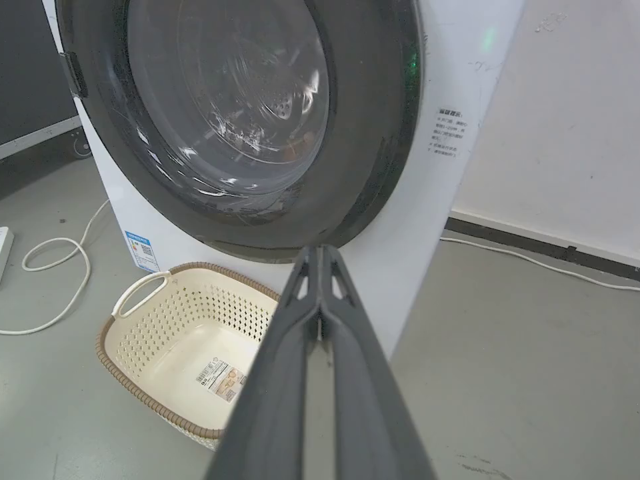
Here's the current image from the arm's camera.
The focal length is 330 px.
Q: Guess how far the point at (93,191) is from the lens. Answer in centimetres.
A: Roughly 106.3 centimeters.
Q: What depth does the camera see the point at (206,171) at? Answer in centimetres.
A: Estimated at 51.3 centimeters.
Q: What depth would a depth sensor at the camera report for the point at (316,44)? Answer in centimetres.
A: The camera is 34.4 centimeters from the point at (316,44).
Q: Distance of the point at (582,173) from the lens? Answer in centimetres.
A: It's roughly 77.8 centimeters from the lens.
Q: Estimate the true distance between the point at (206,171) and the point at (316,44). Answer in centimetres.
A: About 26.4 centimeters.
Q: distance camera the point at (187,55)
Answer in centimetres.
A: Maybe 43.5 centimeters.
Q: How far is the point at (369,195) from where the picture was taken? Answer in centimetres.
A: 35.8 centimeters from the camera.
